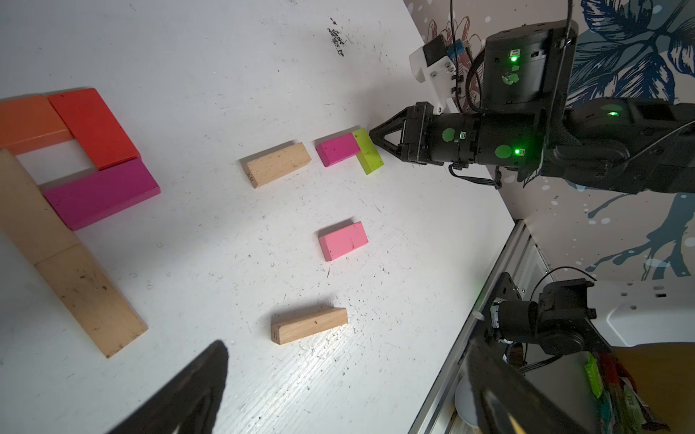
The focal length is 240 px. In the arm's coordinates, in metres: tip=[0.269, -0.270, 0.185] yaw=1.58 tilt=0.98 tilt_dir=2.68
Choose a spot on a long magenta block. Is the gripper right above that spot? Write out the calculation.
Long magenta block: at (100, 191)
Where the gripper would land: (245, 328)
Offset right in the image: about -0.121 m
Offset up in the image: about 0.094 m
Image right, in the arm's axes = (cos(yaw), sin(yaw)) = (cos(1.58), sin(1.58)) = (-0.009, 1.000)
Image up, in the arm's axes = (-sin(yaw), cos(yaw)) = (-1.000, -0.009)
Move = offset right * image right + offset up * image up = -0.121 * (-0.009, 1.000) + 0.094 * (-1.000, -0.009) = (-0.093, -0.122) m
New position = tip + move = (0.269, -0.270) + (-0.093, -0.122) = (0.176, -0.392) m
Length of the move = sqrt((-0.093)^2 + (-0.122)^2) = 0.153 m
Lined up (within 0.02 m)? 0.153 >= 0.02, so no
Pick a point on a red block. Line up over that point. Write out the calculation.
Red block: at (95, 127)
Where the gripper would land: (245, 328)
Offset right in the image: about -0.137 m
Offset up in the image: about 0.141 m
Image right, in the arm's axes = (cos(yaw), sin(yaw)) = (cos(1.58), sin(1.58)) = (-0.009, 1.000)
Image up, in the arm's axes = (-sin(yaw), cos(yaw)) = (-1.000, -0.009)
Move = offset right * image right + offset up * image up = -0.137 * (-0.009, 1.000) + 0.141 * (-1.000, -0.009) = (-0.140, -0.138) m
New position = tip + move = (0.269, -0.270) + (-0.140, -0.138) = (0.129, -0.408) m
Length of the move = sqrt((-0.140)^2 + (-0.138)^2) = 0.197 m
Lined up to begin with (within 0.02 m)? 0.197 >= 0.02, so no
